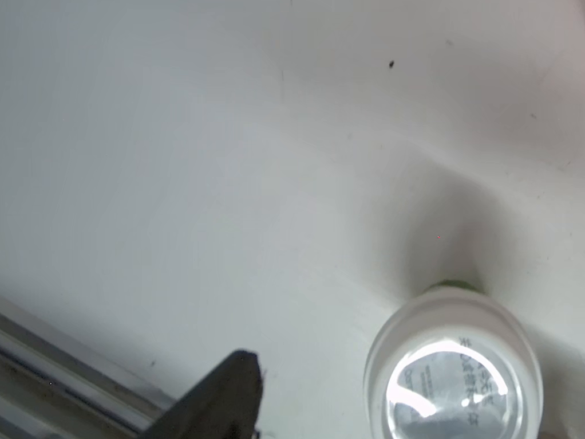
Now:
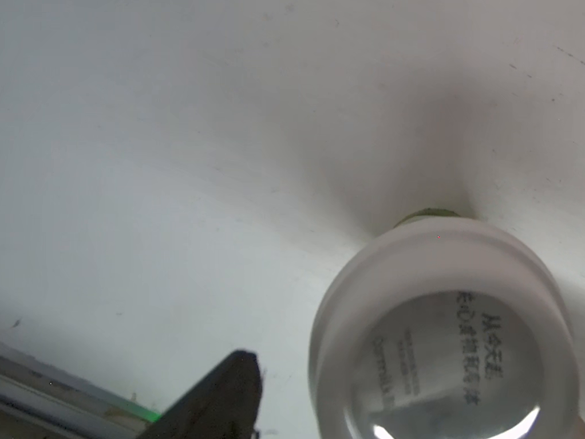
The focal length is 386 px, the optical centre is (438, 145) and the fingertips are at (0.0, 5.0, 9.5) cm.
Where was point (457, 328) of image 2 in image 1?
[460, 366]
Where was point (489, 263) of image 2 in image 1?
[483, 323]
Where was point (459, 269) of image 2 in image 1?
[464, 325]
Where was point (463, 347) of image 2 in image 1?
[466, 380]
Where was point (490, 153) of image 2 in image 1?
[493, 237]
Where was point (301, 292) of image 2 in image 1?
[353, 345]
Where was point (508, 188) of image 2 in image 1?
[508, 264]
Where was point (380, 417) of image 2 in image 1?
[412, 429]
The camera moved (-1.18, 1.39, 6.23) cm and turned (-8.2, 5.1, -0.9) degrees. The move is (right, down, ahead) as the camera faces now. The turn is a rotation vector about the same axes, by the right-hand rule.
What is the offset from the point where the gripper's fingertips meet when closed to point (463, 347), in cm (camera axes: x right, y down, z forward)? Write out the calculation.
Same point in image 1: (466, 380)
Lens distortion: small, but non-square pixels can throw off triangulation
Depth by eye ≈ 8.9 cm
Right of the camera ≈ 0.6 cm
Down from the camera ≈ 4.3 cm
Offset = (right, down, depth) − fingertips = (0.6, 4.3, 8.9) − (0.0, 5.0, 9.5) = (0.6, -0.7, -0.6) cm
Between the fingers? yes
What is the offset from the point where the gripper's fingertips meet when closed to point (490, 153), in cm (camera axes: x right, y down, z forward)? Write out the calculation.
Same point in image 1: (493, 237)
Lens distortion: small
Without the rotation = (493, 237) rotated by (8.2, -5.1, 0.9) degrees = (456, 180)
Shift in x = 456 − 490 = -34 px
Pixels from centre = 456 − 438 = 18 px
Depth = (focal length × move right − pixels from centre × move ahead) / shift = (386 × (-1.18) − 18 × 6.23) / (-34) = (-455.48 − 112.14) / (-34) = -567.62 / (-34) = 16.7 cm
Right of the camera = (x − centre x) × depth / focal length = (490 − 438) × 16.7 / 386 = 2.2 cm
Down from the camera = (y − centre y) × depth / focal length = (153 − 145) × 16.7 / 386 = 0.3 cm
Offset = (right, down, depth) − fingertips = (2.2, 0.3, 16.7) − (0.0, 5.0, 9.5) = (2.2, -4.7, 7.2) cm
Between the fingers? no
